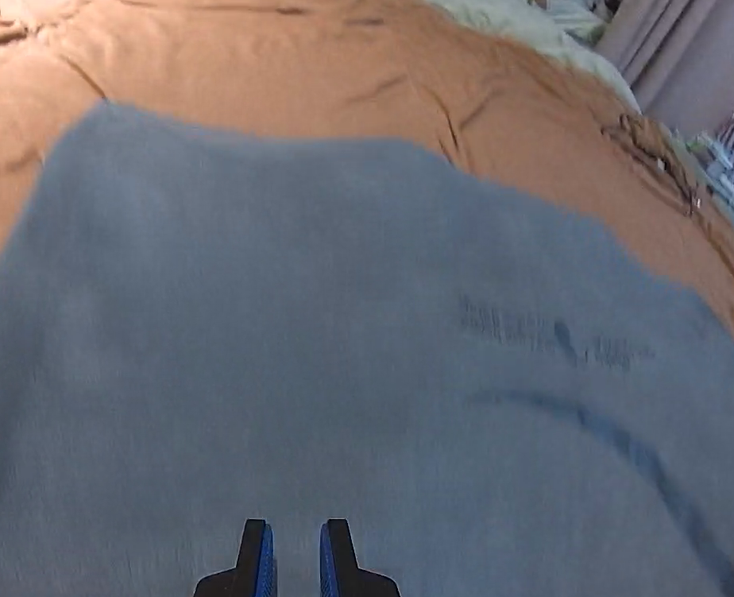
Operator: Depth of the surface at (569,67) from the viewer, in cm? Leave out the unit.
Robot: 82.7
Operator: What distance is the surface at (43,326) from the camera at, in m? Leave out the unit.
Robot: 0.147
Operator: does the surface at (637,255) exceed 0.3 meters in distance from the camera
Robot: yes
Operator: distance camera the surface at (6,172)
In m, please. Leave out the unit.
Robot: 0.204
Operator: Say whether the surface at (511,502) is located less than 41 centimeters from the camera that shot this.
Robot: yes
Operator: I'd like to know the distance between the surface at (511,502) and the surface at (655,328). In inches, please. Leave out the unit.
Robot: 9.1
